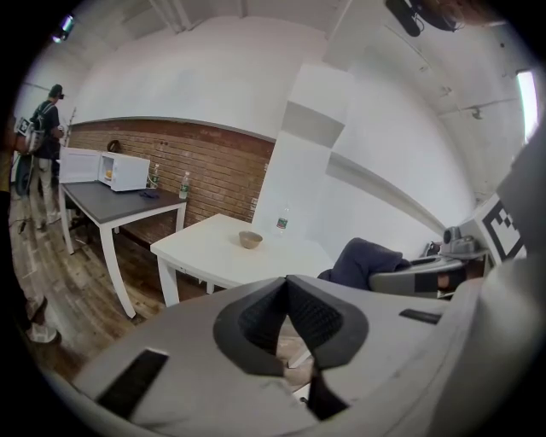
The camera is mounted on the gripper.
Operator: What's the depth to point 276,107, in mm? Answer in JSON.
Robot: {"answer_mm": 788}
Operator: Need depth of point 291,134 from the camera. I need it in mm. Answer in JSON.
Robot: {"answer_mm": 800}
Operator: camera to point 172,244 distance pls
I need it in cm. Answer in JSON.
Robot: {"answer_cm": 38}
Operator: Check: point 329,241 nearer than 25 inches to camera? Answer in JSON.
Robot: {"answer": false}
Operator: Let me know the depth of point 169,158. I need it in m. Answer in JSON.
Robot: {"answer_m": 0.91}
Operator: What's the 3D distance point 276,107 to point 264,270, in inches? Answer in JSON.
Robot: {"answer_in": 42}
